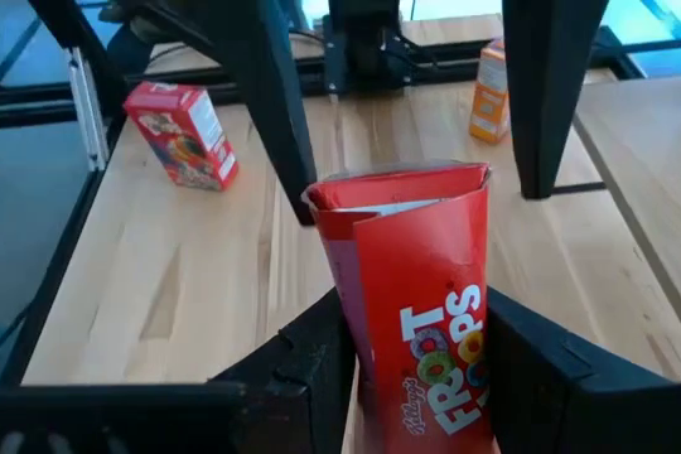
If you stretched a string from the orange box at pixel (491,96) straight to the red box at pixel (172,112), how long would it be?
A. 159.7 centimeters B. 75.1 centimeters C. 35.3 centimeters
C. 35.3 centimeters

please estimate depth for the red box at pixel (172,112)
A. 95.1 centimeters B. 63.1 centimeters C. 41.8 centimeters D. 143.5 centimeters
C. 41.8 centimeters

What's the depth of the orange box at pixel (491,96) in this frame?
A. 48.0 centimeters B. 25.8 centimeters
A. 48.0 centimeters

